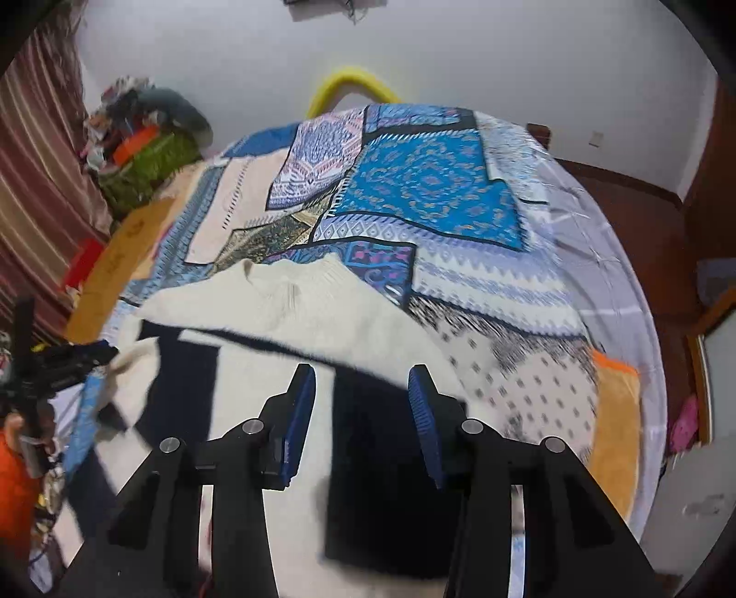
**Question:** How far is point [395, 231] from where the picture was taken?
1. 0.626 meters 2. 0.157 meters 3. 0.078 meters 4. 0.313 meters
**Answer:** 4.

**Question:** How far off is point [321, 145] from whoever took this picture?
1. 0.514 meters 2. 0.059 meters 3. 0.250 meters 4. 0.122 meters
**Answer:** 1.

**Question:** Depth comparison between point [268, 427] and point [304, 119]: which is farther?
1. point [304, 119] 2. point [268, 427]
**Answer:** 1.

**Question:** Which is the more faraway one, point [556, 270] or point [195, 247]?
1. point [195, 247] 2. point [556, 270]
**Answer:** 1.

